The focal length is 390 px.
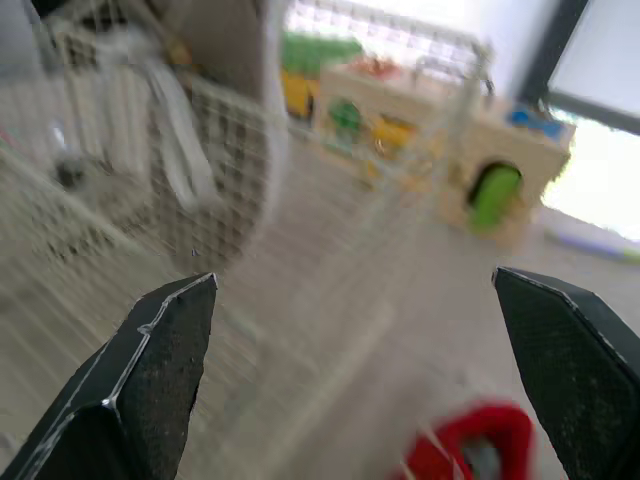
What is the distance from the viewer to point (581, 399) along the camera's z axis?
6.9 cm

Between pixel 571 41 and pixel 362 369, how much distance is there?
66.7cm

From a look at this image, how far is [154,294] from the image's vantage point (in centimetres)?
7.9

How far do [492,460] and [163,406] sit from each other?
19.5 centimetres

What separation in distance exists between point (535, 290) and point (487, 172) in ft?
1.084

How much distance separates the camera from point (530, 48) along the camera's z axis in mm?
660

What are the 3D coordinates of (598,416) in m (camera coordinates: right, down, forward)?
(0.047, 0.029, 0.065)

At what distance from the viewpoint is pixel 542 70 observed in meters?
0.667

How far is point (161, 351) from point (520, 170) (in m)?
0.379

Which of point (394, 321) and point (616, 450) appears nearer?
point (616, 450)

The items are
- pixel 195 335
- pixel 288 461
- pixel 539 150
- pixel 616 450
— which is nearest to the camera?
pixel 616 450

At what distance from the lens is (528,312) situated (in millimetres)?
85

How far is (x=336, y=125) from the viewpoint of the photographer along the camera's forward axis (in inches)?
17.07

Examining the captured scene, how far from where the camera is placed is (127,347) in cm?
6.4

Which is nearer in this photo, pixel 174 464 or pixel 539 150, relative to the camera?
pixel 174 464

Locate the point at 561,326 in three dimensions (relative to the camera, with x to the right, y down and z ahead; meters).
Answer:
(0.046, 0.016, 0.073)

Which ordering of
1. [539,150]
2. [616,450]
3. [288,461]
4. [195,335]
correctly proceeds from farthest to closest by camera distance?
[539,150] → [288,461] → [195,335] → [616,450]

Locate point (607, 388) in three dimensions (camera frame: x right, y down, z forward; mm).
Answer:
(47, 23, 62)

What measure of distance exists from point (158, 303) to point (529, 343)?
79 mm

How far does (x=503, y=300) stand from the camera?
0.096 meters

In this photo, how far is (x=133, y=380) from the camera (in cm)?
6.0

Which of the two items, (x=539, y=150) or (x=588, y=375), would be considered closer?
(x=588, y=375)

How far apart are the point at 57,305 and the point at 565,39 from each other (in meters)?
0.786
